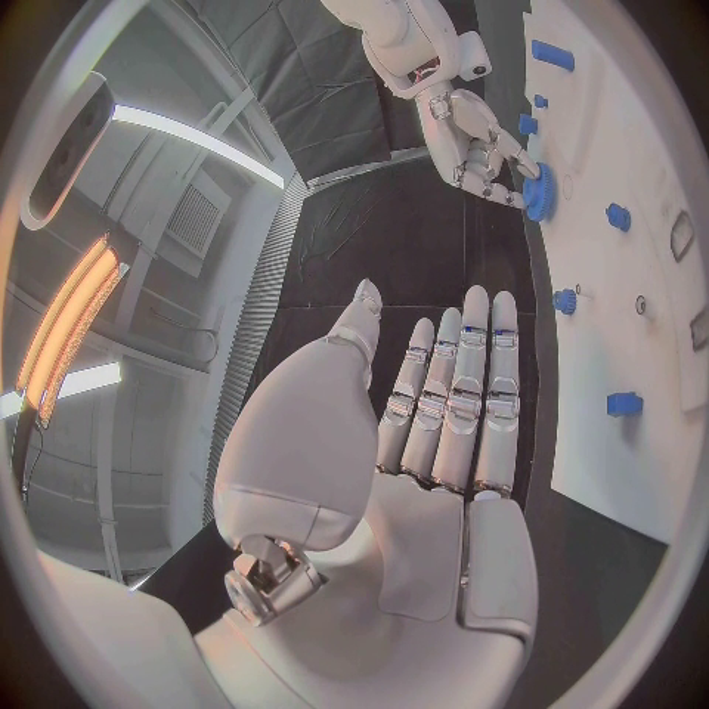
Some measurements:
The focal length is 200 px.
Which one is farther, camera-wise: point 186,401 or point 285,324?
point 186,401
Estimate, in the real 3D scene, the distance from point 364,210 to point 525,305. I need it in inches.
34.9 inches
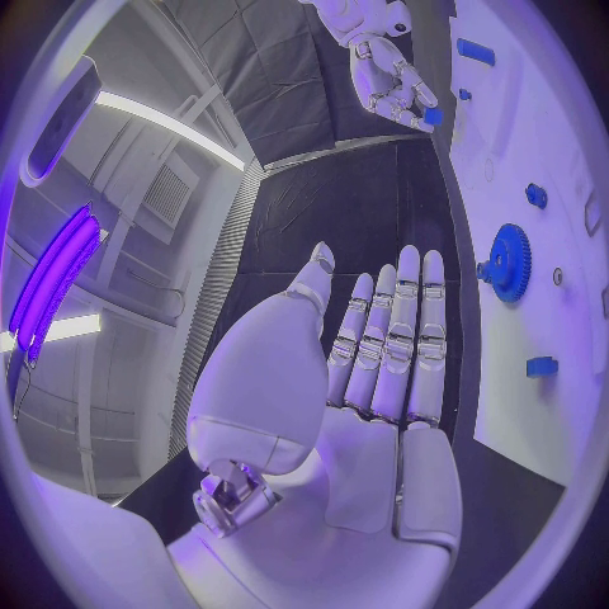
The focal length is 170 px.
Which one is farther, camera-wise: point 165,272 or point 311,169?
point 165,272
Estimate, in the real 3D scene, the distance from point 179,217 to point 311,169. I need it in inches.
74.1 inches
